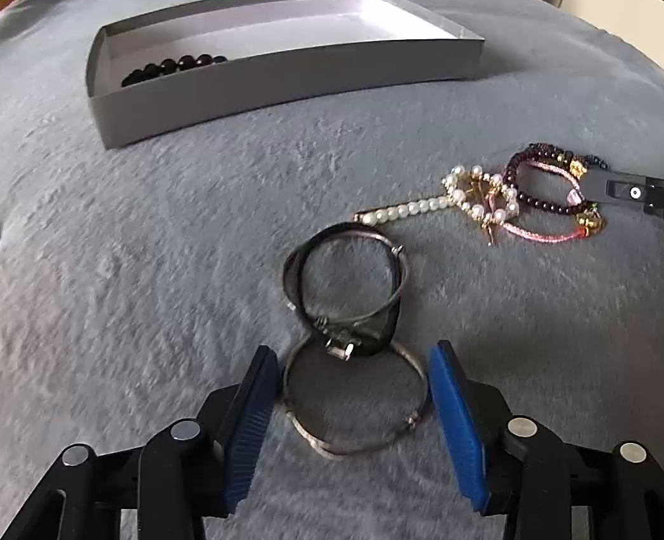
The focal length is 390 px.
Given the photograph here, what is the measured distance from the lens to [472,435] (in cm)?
7.3

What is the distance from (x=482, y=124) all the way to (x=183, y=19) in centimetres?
29.4

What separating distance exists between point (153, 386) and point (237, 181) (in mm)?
106

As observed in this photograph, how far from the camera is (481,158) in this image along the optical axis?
21.1 centimetres

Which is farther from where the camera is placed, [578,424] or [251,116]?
[251,116]

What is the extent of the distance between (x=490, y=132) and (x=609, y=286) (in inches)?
5.15

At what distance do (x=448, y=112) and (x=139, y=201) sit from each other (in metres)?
0.202

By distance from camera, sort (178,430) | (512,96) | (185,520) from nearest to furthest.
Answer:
(185,520)
(178,430)
(512,96)

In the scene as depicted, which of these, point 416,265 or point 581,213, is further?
point 581,213

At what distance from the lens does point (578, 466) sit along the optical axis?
62mm

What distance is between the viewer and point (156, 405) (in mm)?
113

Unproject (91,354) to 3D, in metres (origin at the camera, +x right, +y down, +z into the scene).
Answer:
(-0.088, 0.031, 0.121)

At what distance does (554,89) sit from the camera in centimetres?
30.6

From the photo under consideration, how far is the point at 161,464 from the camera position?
63mm

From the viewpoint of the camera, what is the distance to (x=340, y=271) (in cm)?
15.2

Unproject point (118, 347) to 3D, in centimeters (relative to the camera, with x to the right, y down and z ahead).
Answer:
(-7.8, 2.8, 12.4)

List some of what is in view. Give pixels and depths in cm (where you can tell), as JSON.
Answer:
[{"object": "shallow grey box", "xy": [293, 84], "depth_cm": 22.3}, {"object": "silver bangle", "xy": [356, 411]}, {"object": "dark bead bracelet", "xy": [172, 68]}]

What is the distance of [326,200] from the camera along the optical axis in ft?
0.583
